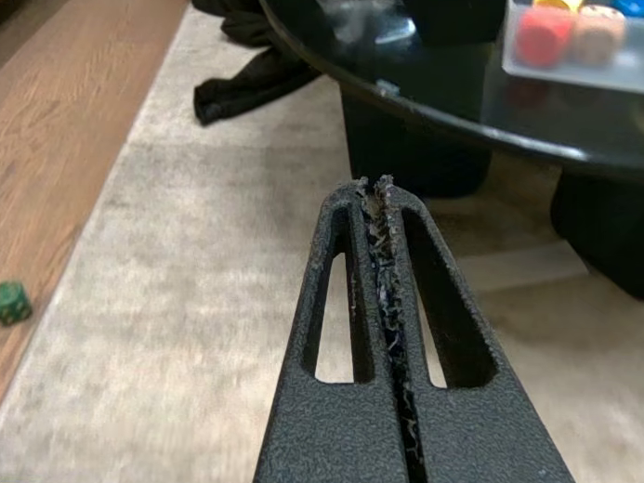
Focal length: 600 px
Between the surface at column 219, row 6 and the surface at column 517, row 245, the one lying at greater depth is the surface at column 219, row 6.
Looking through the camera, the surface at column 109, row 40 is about 1.54 meters away.
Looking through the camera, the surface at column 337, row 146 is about 1.23 meters away.
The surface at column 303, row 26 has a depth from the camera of 0.70 meters.
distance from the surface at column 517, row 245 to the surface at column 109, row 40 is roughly 1.14 meters
